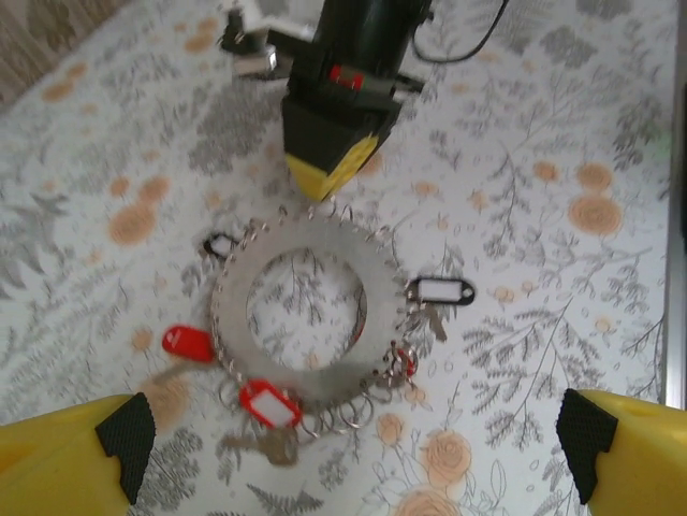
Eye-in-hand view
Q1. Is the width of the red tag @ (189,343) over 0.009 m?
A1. yes

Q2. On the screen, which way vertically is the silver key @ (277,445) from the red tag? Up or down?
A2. down

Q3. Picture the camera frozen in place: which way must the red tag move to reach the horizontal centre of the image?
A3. right

